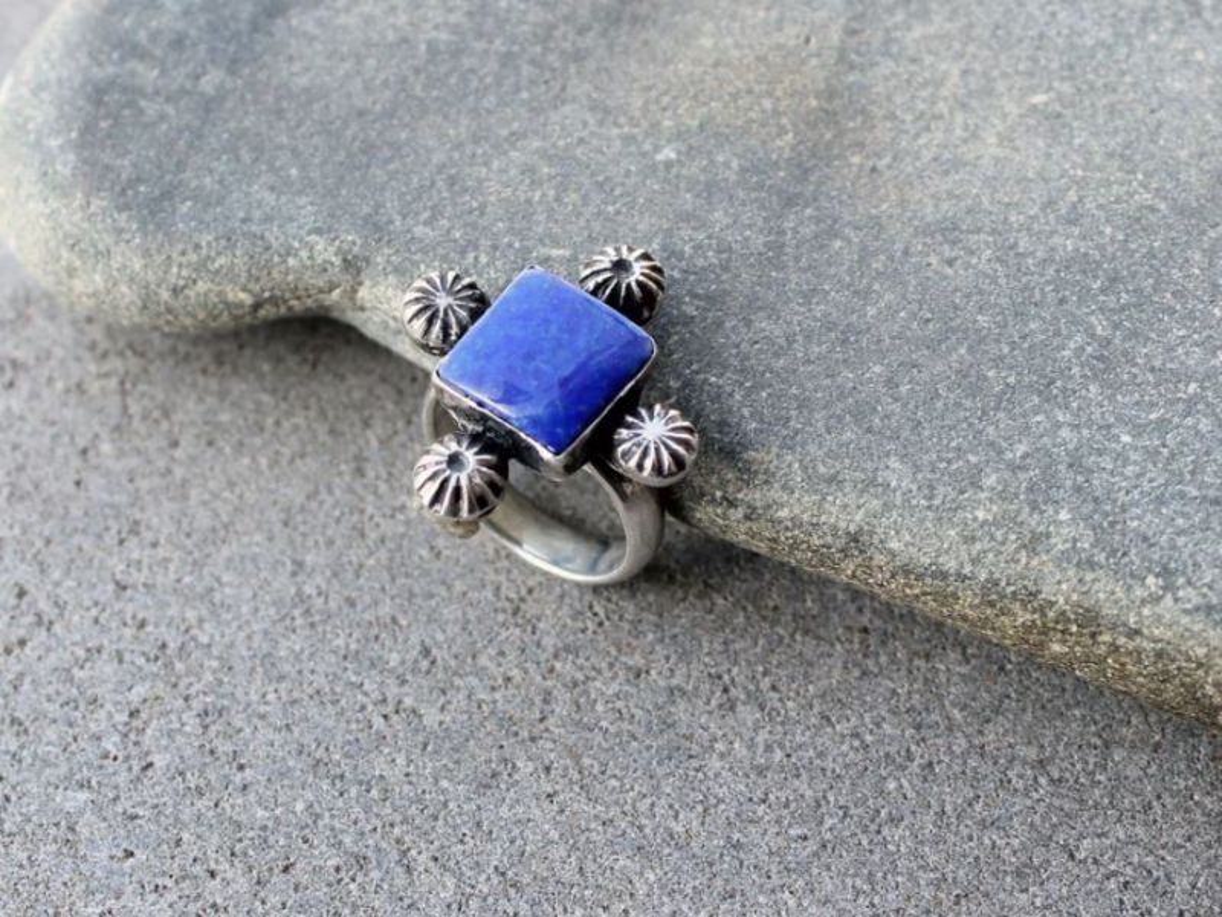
Looking through the camera, the ring at pixel (549,408) is about seventeen centimetres away.
The direct distance between the ring at pixel (549,408) and the silver flower ornament at pixel (460,480) works out to one centimetre.
In camera coordinates, the silver flower ornament at pixel (460,480) has a depth of seventeen centimetres.
